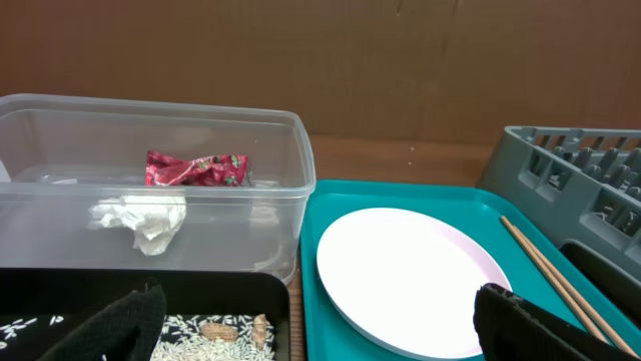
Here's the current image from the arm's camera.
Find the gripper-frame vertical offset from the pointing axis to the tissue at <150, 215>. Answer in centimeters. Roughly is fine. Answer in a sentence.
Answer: For the arm to point straight at the tissue at <150, 215>, its up/down shift in the end effector's frame is 6 centimetres down.
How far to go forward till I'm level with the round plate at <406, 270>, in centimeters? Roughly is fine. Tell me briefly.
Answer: 19 centimetres from the fingertips.
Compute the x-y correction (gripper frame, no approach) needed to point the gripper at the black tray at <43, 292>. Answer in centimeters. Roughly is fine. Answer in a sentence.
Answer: Move 21 centimetres to the left and 11 centimetres down.
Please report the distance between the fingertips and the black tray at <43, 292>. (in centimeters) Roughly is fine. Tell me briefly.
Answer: About 26 centimetres.
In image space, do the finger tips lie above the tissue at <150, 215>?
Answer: No.
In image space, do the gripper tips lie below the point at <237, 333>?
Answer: No.
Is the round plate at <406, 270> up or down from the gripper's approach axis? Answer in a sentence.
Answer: The gripper should go down.
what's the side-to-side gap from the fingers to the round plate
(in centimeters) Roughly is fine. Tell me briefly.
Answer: About 9 centimetres to the right, I think.
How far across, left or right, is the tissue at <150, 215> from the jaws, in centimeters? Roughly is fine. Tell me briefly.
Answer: 13 centimetres to the left or so.
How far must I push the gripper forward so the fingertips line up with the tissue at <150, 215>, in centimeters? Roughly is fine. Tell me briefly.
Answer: Roughly 14 centimetres.
